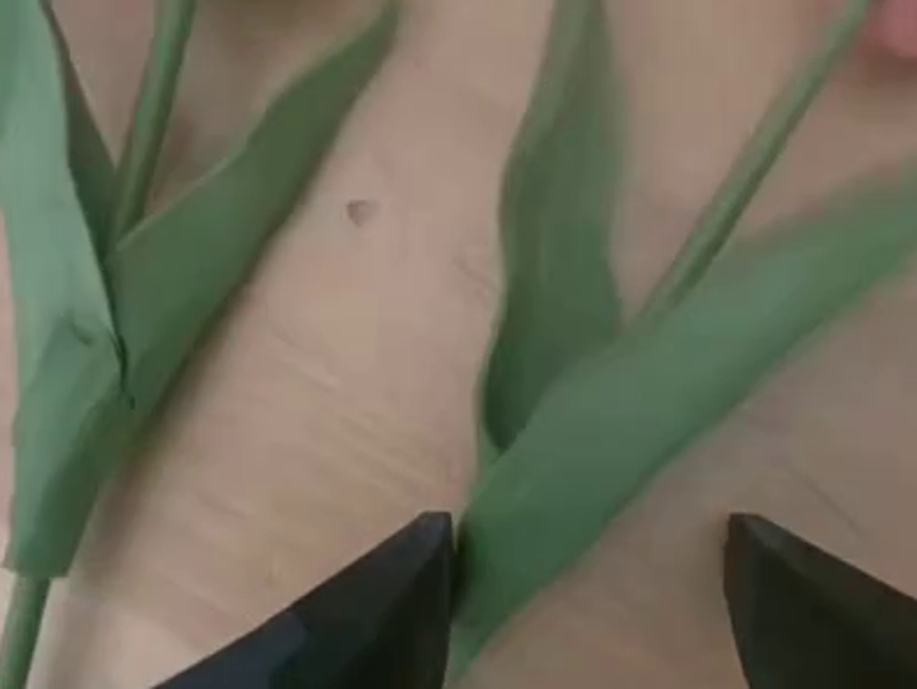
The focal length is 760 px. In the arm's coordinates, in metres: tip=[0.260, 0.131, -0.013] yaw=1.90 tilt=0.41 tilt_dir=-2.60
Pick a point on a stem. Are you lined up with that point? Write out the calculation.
Stem: pixel (783, 117)
Going straight down, the gripper lands at: (596, 543)
Error right in the image ≈ 0.026 m
Error up in the image ≈ 0.061 m
Image right, in the arm's axes = (cos(yaw), sin(yaw)) = (cos(1.90), sin(1.90)) = (-0.323, 0.946)
Image up, in the arm's axes = (-sin(yaw), cos(yaw)) = (-0.946, -0.323)
Move = error right × image right + error up × image up = 0.026 × (-0.323, 0.946) + 0.061 × (-0.946, -0.323) = (-0.066, 0.005) m
Goal = tip + move = (0.260, 0.131) + (-0.066, 0.005) = (0.194, 0.136) m
Distance to move = √((-0.066)² + 0.005²) = 0.066 m
Lined up (within 0.02 m)? 0.066 ≥ 0.02, so no
